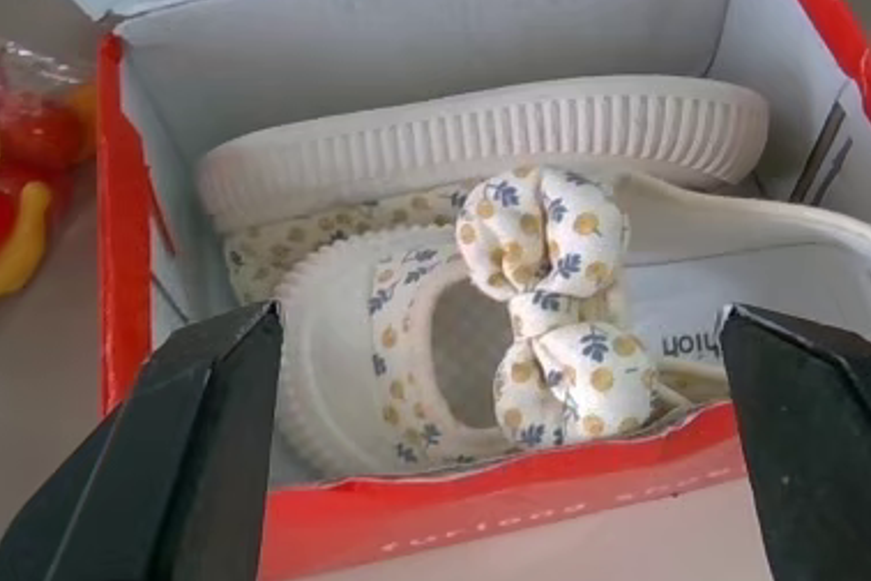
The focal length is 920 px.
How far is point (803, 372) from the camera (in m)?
0.08
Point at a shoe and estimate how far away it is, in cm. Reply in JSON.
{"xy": [549, 321], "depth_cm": 20.1}
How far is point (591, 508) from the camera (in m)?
0.25
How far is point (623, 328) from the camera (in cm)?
20.0
